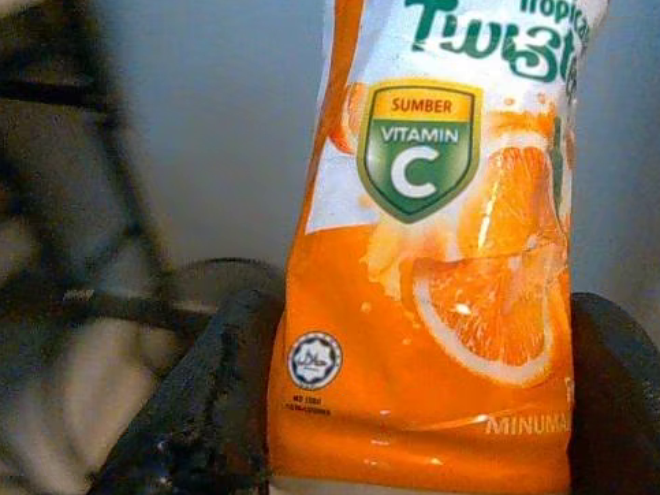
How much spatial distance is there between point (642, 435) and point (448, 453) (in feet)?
0.077

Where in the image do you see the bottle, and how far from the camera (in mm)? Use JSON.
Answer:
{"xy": [431, 224], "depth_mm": 77}

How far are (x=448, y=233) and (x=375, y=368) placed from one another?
2.1 cm

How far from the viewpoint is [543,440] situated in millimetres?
71

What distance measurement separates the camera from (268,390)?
0.079m

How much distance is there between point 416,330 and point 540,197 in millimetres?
28

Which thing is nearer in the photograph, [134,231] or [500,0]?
[500,0]

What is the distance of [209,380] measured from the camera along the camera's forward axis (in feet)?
0.230

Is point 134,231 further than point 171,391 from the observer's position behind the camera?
Yes

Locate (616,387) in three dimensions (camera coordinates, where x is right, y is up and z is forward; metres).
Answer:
(0.037, -0.018, 0.067)

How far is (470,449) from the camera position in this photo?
0.070 meters

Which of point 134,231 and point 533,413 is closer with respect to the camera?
point 533,413

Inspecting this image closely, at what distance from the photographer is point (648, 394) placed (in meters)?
0.063

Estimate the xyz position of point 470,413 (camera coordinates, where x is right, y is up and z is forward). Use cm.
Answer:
(1.8, -2.2, 7.1)

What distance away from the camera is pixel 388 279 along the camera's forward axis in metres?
0.076

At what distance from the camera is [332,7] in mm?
101

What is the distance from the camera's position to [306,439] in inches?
2.93

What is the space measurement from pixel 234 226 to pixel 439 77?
81.4 centimetres
